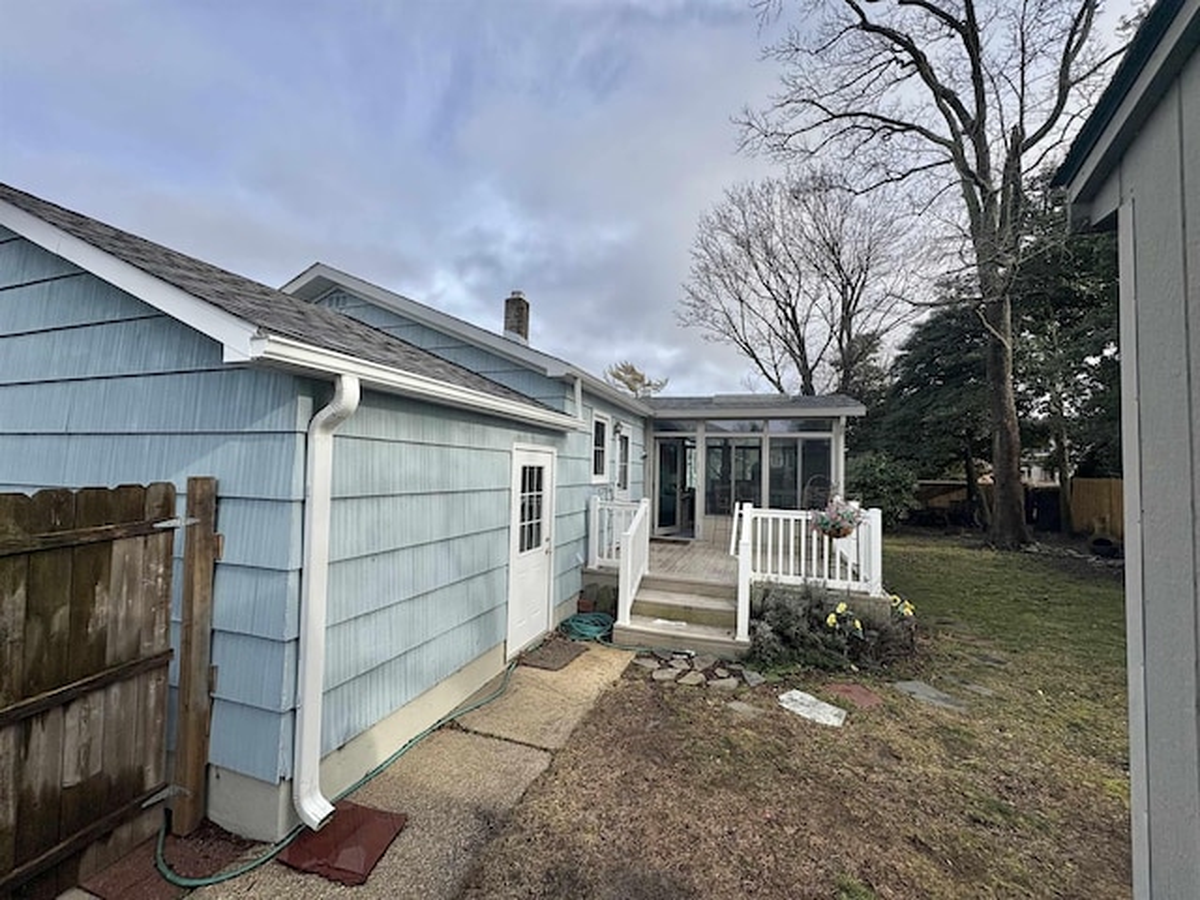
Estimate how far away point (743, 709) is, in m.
4.279
